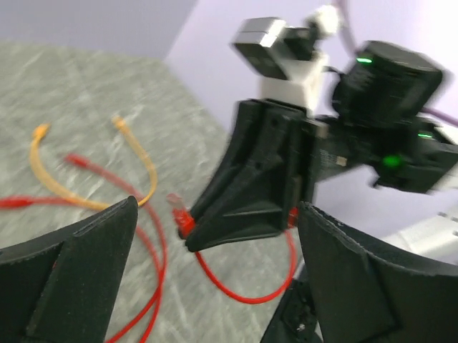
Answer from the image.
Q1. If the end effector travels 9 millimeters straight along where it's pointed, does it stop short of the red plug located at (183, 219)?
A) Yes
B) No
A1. A)

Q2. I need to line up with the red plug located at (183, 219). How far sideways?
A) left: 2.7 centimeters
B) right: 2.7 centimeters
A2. A)

